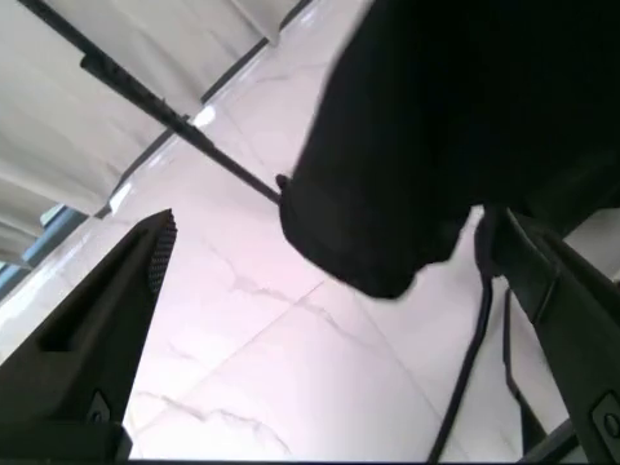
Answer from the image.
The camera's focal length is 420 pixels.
Does the spot at pixel <8, 114> or the spot at pixel <355, 377> sit farther from the camera?
[A] the spot at pixel <8, 114> [B] the spot at pixel <355, 377>
Answer: [A] the spot at pixel <8, 114>
Which has more distance from the camera: the spot at pixel <171, 177> or the spot at pixel <341, 344>?
[A] the spot at pixel <171, 177> [B] the spot at pixel <341, 344>
Answer: [A] the spot at pixel <171, 177>
I'm trying to figure out if the spot at pixel <204, 406> or the spot at pixel <292, 71> is closer to the camera. Which?
[A] the spot at pixel <204, 406> [B] the spot at pixel <292, 71>
Answer: [A] the spot at pixel <204, 406>
How far is the spot at pixel <475, 404> from where the picture was taken?
[A] 17.5 inches [B] 35.0 inches [C] 8.7 inches
Answer: [B] 35.0 inches
Tell me the distance between the spot at pixel <292, 71> and the spot at pixel <355, 377>.
[A] 40.5 inches [B] 18.6 inches
Answer: [A] 40.5 inches
How far is the spot at pixel <204, 406> to the spot at pixel <341, 344>?
[A] 28.0 inches [B] 17.4 inches [C] 73.0 inches [D] 45.2 inches
Answer: [B] 17.4 inches
